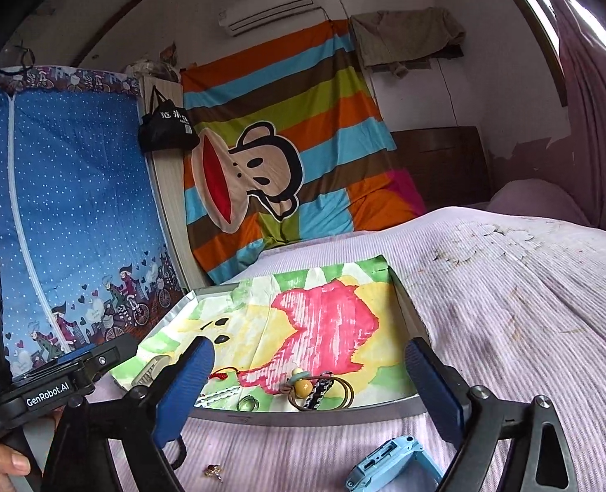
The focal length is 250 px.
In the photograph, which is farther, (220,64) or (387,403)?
(220,64)

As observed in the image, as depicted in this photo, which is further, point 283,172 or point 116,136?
point 283,172

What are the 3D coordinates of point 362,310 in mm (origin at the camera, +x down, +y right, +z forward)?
(84, 79, 322)

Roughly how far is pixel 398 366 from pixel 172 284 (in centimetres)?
122.1

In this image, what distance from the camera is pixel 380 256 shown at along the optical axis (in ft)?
1.228

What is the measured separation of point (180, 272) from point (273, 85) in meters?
1.324

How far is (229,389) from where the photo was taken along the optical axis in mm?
230

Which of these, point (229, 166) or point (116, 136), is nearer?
point (116, 136)

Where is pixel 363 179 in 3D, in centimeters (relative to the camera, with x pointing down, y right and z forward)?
(-37.1, 32.9, 134.2)

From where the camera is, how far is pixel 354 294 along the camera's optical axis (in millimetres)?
349

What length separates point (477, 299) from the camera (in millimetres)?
241

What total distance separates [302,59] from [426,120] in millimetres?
927

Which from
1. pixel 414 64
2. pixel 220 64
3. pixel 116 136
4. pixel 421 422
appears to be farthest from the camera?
pixel 220 64

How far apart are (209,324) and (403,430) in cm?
31.7

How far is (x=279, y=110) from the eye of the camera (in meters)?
1.481

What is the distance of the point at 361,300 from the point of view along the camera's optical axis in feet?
1.104

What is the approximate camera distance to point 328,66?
4.547ft

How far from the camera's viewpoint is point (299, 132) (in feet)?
4.843

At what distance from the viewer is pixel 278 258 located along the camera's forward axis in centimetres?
56.0

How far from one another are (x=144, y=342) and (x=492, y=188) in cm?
188.7

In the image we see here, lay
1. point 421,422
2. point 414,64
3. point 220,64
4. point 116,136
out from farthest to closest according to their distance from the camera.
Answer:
1. point 220,64
2. point 414,64
3. point 116,136
4. point 421,422

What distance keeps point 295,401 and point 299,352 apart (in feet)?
0.247

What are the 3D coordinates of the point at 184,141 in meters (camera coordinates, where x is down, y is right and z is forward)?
(-0.607, -0.674, 1.249)
